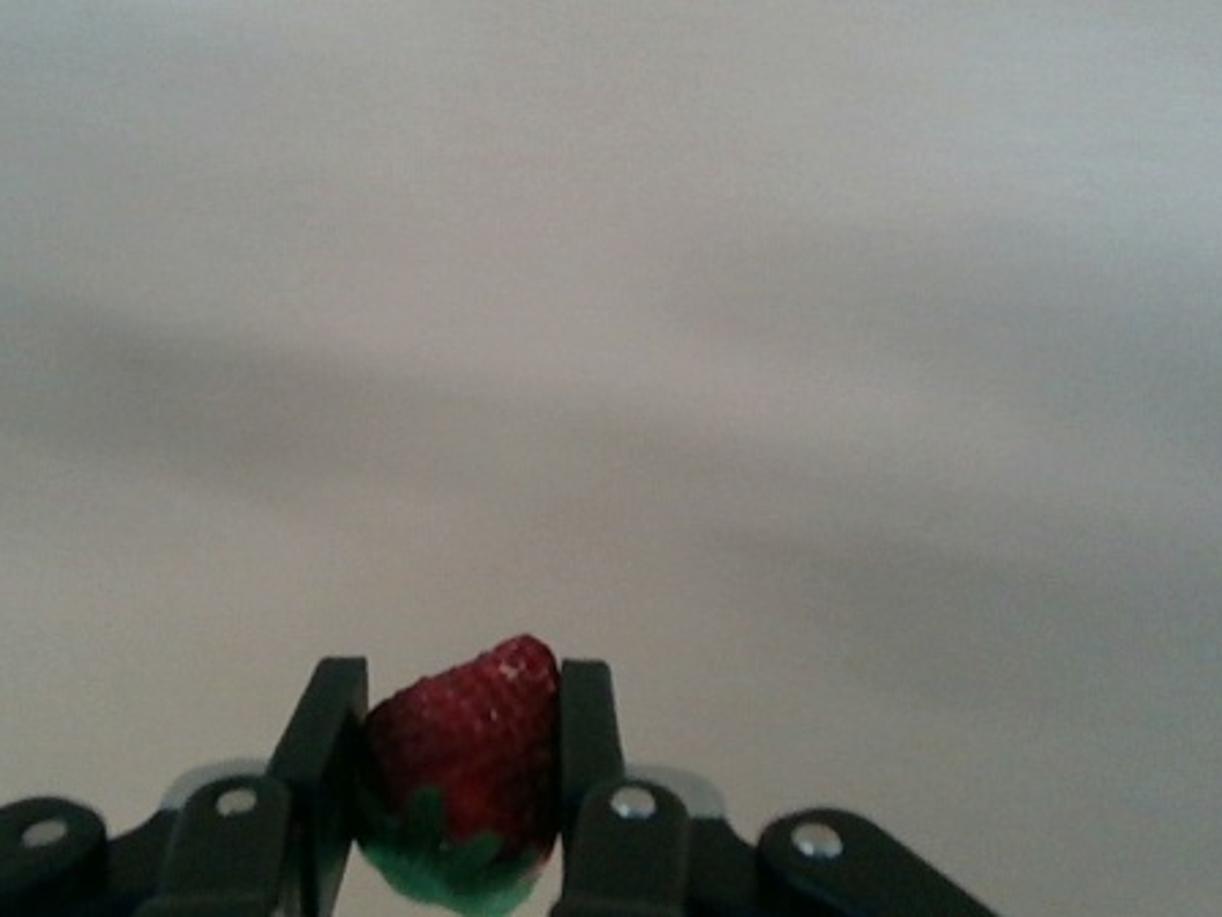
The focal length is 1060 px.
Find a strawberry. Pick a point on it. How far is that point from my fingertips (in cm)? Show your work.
Where the fingertips would meet: pixel (460, 761), depth ≈ 16.4 cm
Strawberry: pixel (459, 773), depth ≈ 13.7 cm
Ahead = object depth − fingertip depth = 13.7 − 16.4 = -2.7 cm
Right of the fingertips ≈ 0.2 cm
Down from the fingertips ≈ -0.8 cm
Straight-line distance = √(ahead² + right² + down²) = √((-2.7)² + 0.2² + (-0.8)²) = 2.8 cm
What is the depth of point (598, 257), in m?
0.276
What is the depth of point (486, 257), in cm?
27.8
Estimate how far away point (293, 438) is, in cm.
29.5
